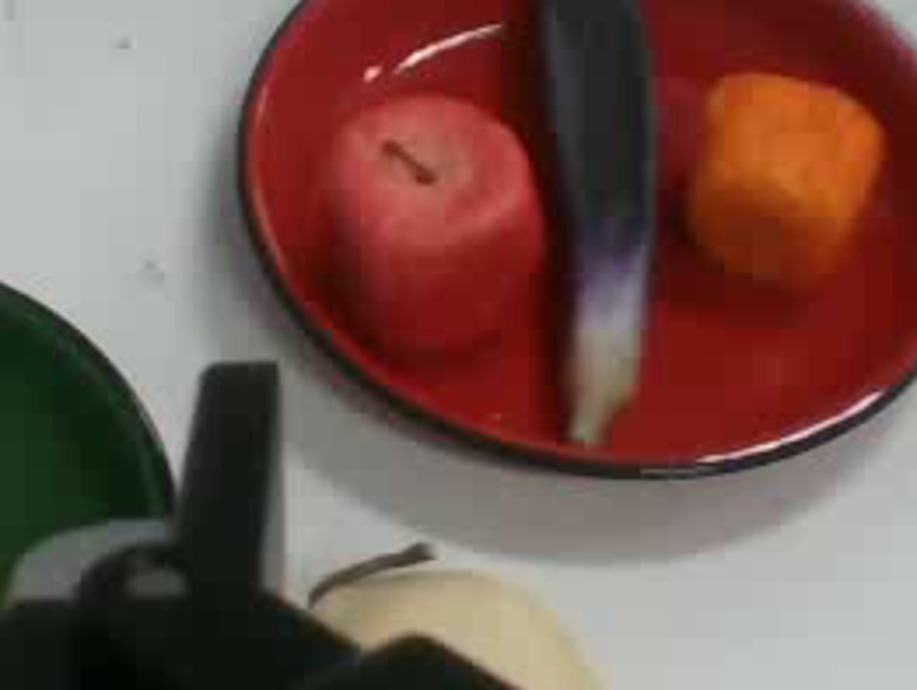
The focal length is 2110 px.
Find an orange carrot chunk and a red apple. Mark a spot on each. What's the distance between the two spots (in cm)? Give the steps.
Orange carrot chunk: pixel (782, 176), depth ≈ 66.0 cm
Red apple: pixel (432, 225), depth ≈ 63.1 cm
Offset in the image plane ≈ 11.0 cm
Depth offset = 66.0 - 63.1 = 2.9 cm
Straight-line distance = sqrt(offset in the image plane^2 + depth offset^2) = sqrt(11.0^2 + 2.9^2) = 11.4 cm
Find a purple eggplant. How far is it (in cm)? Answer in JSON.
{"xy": [596, 176], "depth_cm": 69.0}
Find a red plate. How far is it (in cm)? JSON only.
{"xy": [810, 366], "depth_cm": 67.4}
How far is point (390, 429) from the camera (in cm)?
65.6
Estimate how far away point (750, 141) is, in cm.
67.1
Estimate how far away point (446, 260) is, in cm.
63.1
